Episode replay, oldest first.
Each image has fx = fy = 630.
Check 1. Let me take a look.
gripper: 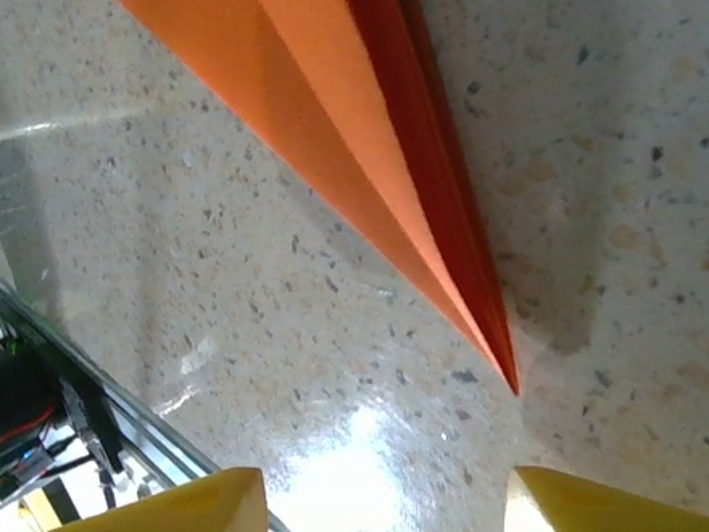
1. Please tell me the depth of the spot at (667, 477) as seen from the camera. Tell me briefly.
The camera is 8.4 centimetres from the spot at (667, 477).
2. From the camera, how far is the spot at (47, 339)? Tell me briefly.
42.3 centimetres or so.
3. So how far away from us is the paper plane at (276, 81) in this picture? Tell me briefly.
Depth: 10.8 centimetres.
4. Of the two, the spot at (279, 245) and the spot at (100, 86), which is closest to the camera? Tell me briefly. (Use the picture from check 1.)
The spot at (279, 245) is in front.
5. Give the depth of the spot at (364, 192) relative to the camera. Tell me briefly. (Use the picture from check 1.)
It's 10.2 centimetres away.
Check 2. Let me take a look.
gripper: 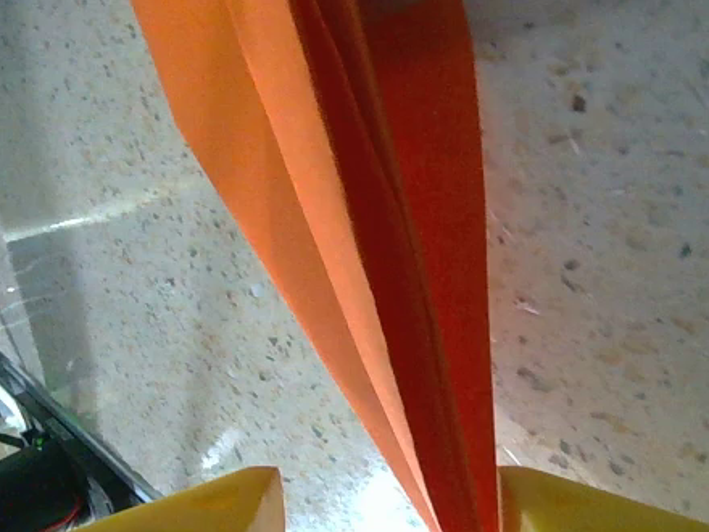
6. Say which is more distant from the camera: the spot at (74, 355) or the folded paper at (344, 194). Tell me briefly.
The spot at (74, 355) is further away.
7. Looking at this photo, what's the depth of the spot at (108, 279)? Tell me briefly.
About 24.6 centimetres.
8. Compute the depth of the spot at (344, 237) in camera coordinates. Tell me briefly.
Close to 9.2 centimetres.
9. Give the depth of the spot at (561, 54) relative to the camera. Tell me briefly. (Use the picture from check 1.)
I'd estimate 7.0 centimetres.
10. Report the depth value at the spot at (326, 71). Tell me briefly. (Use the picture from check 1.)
About 9.5 centimetres from the camera.
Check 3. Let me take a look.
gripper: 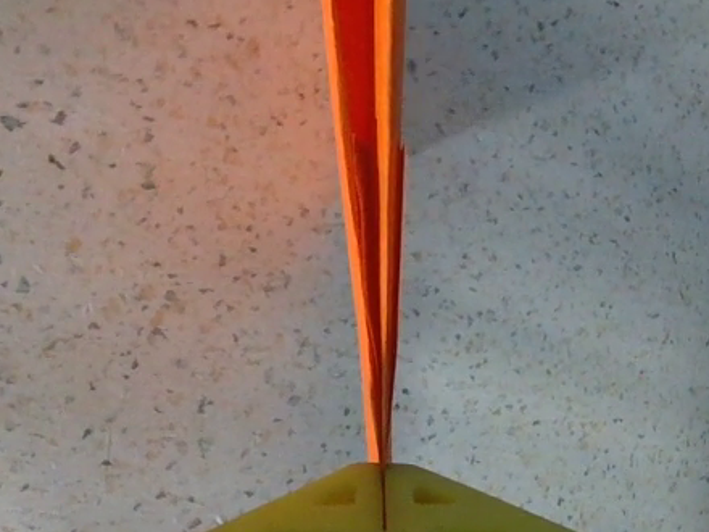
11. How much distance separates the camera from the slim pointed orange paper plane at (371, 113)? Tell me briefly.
9.3 centimetres or so.
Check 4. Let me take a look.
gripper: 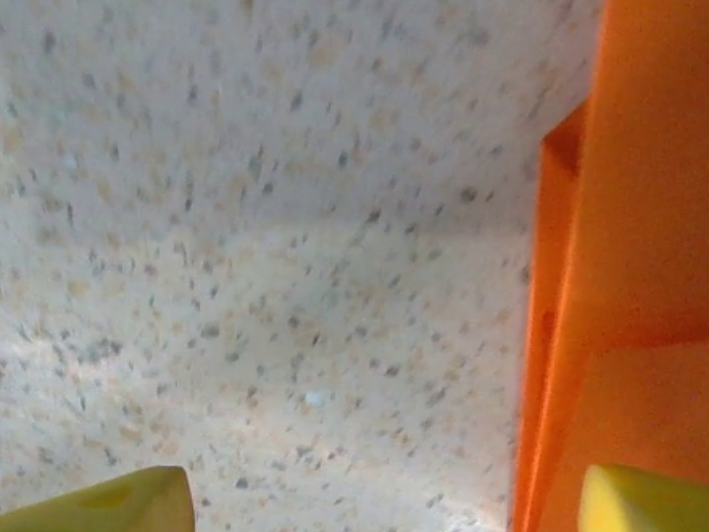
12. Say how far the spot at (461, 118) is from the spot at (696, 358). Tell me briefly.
About 7.7 centimetres apart.
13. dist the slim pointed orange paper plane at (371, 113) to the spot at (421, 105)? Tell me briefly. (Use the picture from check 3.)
About 10.7 centimetres.
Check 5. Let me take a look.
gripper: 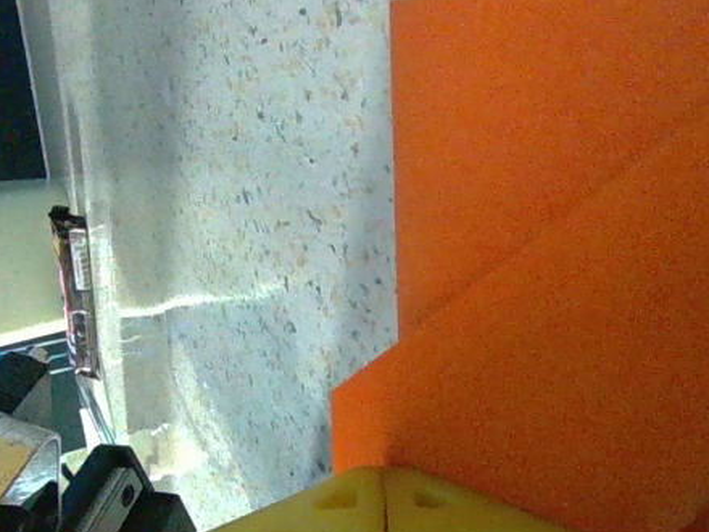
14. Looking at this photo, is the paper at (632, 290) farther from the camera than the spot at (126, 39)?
No
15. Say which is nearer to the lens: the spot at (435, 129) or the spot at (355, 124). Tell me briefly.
The spot at (435, 129) is closer to the camera.
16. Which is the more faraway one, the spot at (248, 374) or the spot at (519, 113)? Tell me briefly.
The spot at (248, 374), it's more distant.
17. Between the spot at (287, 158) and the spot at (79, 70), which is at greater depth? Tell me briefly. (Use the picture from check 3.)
The more distant is the spot at (287, 158).
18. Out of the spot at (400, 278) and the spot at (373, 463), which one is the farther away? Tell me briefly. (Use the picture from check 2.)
That would be the spot at (373, 463).
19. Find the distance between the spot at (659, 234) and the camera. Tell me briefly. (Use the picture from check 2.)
Maybe 7.6 centimetres.
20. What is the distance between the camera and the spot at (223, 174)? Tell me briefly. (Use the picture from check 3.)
Looks like 16.6 centimetres.
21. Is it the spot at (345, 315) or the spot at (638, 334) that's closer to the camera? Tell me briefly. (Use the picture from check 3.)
Pretty sure it's the spot at (345, 315).
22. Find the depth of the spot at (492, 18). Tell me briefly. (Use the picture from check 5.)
I'd estimate 7.6 centimetres.
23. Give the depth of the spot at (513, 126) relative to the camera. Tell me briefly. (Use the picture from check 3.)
About 21.5 centimetres.
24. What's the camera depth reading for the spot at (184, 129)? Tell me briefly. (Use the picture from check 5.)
The camera is 21.2 centimetres from the spot at (184, 129).
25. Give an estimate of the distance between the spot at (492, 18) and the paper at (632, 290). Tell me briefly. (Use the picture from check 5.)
The distance is about 3.8 centimetres.
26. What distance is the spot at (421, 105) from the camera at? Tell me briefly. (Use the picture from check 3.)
Roughly 19.5 centimetres.
